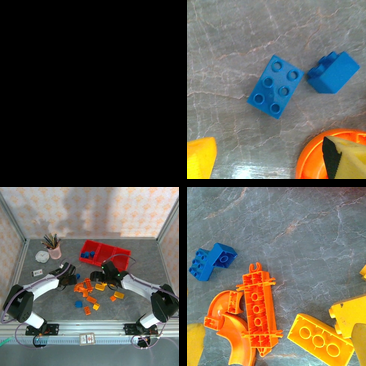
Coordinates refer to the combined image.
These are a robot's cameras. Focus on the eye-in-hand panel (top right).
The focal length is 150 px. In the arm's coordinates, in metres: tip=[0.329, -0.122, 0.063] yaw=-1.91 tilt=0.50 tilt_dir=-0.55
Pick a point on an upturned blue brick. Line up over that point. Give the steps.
Upturned blue brick: at (275, 86)
Where the gripper would land: (261, 126)
Error right in the image ≈ 0.011 m
Error up in the image ≈ 0.039 m
Image right, in the arm's axes = (cos(yaw), sin(yaw)) = (cos(-1.91), sin(-1.91)) = (-0.333, -0.943)
Image up, in the arm's axes = (-sin(yaw), cos(yaw)) = (0.943, -0.333)
Move = error right × image right + error up × image up = 0.011 × (-0.333, -0.943) + 0.039 × (0.943, -0.333) = (0.033, -0.023) m
New position = tip + move = (0.329, -0.122) + (0.033, -0.023) = (0.362, -0.145) m
Length of the move = √(0.033² + (-0.023)²) = 0.040 m
Lined up before moving (within 0.02 m)? 0.040 ≥ 0.02, so no
